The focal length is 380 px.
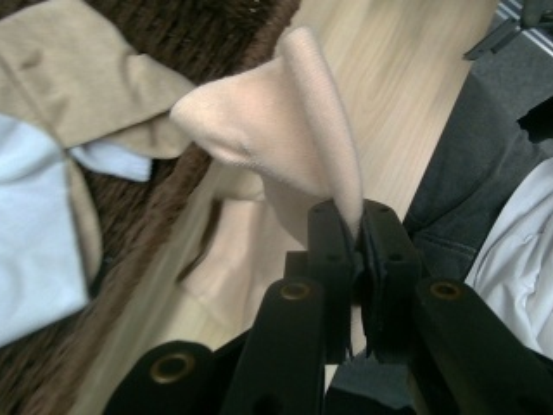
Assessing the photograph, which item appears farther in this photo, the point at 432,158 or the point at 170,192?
the point at 432,158

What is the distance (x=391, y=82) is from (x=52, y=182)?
0.848 feet

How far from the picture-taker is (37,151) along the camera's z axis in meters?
0.231

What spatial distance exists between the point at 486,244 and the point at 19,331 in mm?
394

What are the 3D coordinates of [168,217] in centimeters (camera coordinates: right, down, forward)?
(-4.4, 0.4, 16.1)

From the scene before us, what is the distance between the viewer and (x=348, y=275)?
0.256 feet

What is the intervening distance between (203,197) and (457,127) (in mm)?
279

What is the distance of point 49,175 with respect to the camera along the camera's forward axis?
235mm

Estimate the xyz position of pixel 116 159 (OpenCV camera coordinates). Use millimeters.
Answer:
(-100, -30, 246)

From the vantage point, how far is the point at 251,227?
27.8 cm

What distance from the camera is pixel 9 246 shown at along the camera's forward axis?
0.737 feet

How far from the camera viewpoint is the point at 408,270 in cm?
7.5

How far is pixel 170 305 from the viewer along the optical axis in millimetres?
263

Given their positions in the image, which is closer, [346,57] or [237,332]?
[237,332]

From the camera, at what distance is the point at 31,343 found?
23.9 centimetres

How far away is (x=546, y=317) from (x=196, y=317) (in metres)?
0.292

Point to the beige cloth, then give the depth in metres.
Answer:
(291, 130), 0.114 metres
